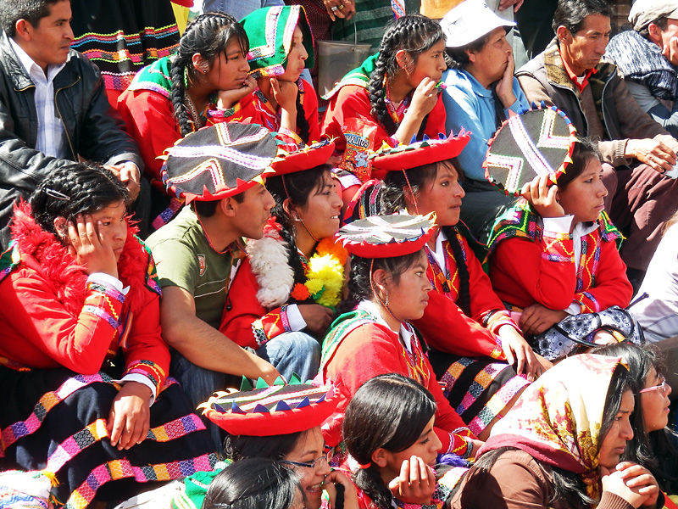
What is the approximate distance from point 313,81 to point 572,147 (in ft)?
12.1

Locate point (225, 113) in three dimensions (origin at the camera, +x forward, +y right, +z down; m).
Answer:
(9.14, -0.62, -0.78)

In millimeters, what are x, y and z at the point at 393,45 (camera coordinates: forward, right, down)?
(10336, 340, -1301)

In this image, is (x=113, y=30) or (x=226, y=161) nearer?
(x=226, y=161)

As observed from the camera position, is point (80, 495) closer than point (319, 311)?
Yes

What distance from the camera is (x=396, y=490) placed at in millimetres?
5770

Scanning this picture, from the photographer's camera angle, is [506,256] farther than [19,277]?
Yes

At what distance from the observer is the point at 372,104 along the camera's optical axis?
10328 millimetres

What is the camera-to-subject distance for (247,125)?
8047 millimetres

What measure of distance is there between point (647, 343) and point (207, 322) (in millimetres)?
2632

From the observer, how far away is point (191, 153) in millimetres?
7695

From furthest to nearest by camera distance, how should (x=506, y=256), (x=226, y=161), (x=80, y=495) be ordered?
(x=506, y=256), (x=226, y=161), (x=80, y=495)

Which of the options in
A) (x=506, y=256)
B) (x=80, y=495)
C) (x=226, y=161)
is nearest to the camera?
(x=80, y=495)

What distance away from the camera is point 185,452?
6.24m

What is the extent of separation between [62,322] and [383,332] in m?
1.56

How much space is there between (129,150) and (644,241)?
3936 mm

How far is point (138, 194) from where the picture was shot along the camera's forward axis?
817cm

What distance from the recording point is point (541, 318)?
877 cm

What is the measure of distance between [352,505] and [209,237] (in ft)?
7.94

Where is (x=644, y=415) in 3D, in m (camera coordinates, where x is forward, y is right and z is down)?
(6.63, 1.22, 0.64)

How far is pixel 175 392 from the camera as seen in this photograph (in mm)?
6531

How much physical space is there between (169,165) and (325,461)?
254 centimetres

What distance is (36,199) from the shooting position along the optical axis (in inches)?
249
